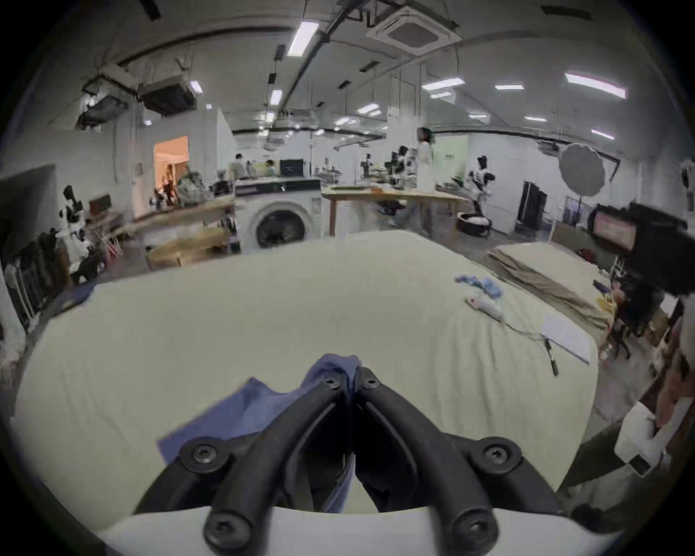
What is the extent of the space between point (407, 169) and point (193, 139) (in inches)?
218.66

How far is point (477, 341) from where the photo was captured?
39.7 centimetres

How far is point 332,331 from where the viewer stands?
1.397 feet

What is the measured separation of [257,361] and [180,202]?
4.712 feet

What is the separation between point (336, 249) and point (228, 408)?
673mm

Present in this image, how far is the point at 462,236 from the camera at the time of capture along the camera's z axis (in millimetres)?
3306

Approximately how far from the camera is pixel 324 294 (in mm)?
544

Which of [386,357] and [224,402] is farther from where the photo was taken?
[386,357]

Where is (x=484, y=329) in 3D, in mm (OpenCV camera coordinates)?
(340, 128, 430)

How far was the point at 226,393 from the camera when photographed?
0.888 ft

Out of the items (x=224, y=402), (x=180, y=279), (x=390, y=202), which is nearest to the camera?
(x=224, y=402)

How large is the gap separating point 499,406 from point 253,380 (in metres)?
0.431

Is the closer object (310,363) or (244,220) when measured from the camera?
(310,363)

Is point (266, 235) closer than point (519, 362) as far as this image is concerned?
No

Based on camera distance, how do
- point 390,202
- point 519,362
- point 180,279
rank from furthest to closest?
1. point 390,202
2. point 180,279
3. point 519,362

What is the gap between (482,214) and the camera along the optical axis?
3376 mm

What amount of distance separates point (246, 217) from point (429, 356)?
1.266m

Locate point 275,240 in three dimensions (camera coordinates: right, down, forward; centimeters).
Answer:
(-50.8, -27.1, 138.3)

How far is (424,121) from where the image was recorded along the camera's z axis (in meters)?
5.168

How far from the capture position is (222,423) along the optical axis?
0.718 ft

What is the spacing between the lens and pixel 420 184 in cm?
190.6

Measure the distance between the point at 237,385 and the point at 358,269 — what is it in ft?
1.618

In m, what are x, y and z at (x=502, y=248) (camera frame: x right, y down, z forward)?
(1.282, -0.253, 1.394)
